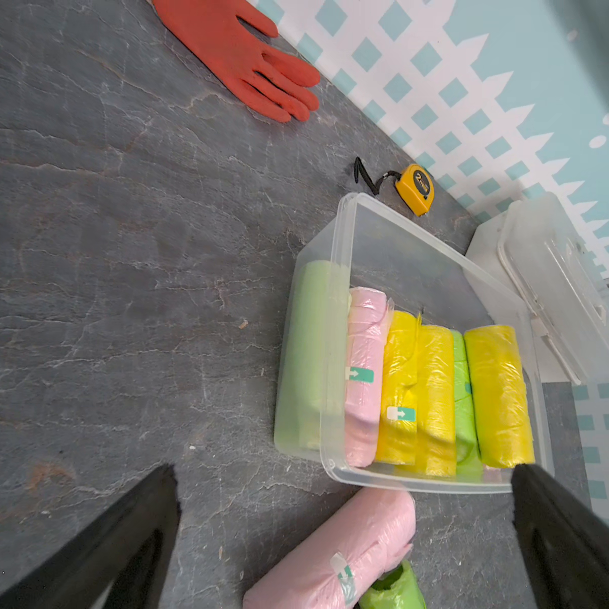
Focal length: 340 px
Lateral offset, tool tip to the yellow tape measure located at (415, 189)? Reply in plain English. 10 cm to the right to line up with the yellow tape measure located at (415, 189).
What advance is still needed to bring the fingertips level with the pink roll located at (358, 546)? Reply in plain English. Estimated 8 cm.
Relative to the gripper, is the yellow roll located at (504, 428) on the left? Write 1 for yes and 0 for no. 0
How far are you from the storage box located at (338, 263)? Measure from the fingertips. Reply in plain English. The fingertips are 16 cm from the storage box located at (338, 263).
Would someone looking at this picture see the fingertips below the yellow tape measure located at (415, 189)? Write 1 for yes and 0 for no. 1.
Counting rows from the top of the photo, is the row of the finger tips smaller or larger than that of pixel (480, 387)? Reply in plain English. The row number is larger for the finger tips.
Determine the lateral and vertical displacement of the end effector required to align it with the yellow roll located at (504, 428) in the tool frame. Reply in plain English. In gripper coordinates, pointing the fingers straight at the yellow roll located at (504, 428) calls for a shift of 16 cm to the right and 17 cm down.
